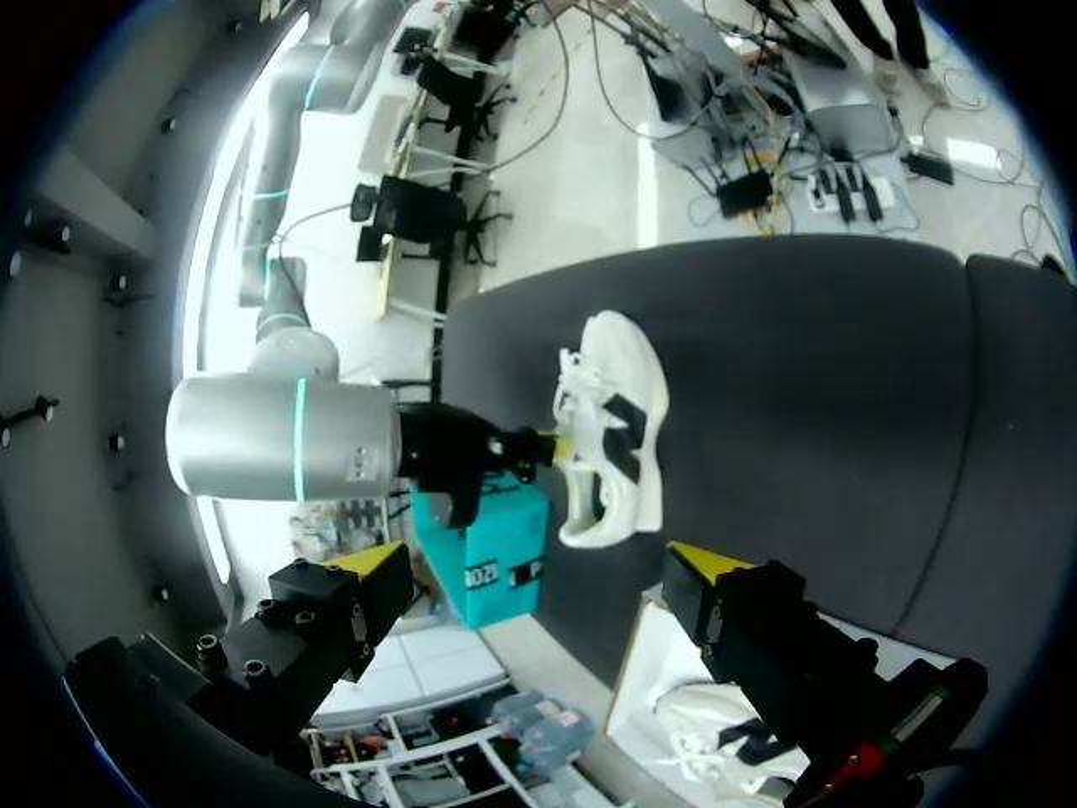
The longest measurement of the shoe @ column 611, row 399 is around 28.5 centimetres.
